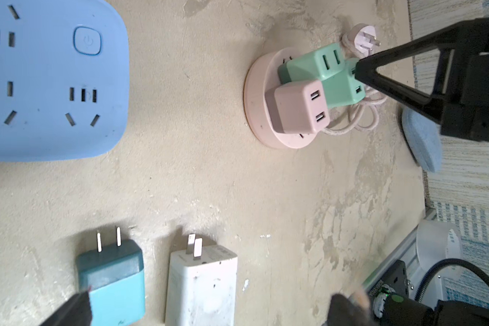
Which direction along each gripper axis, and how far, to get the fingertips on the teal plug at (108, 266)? left 2.6 in; down 2.5 in; forward 1.9 in
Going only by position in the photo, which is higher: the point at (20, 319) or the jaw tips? the jaw tips
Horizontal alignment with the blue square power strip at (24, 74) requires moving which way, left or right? left
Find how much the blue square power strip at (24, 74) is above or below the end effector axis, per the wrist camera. up 2.0 in
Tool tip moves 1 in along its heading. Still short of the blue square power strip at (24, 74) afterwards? yes
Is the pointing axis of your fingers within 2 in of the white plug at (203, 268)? no
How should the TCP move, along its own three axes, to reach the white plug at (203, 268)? left 0.3 in; down 3.7 in; forward 2.7 in
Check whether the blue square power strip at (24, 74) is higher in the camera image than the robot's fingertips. yes
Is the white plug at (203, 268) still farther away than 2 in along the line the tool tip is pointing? yes
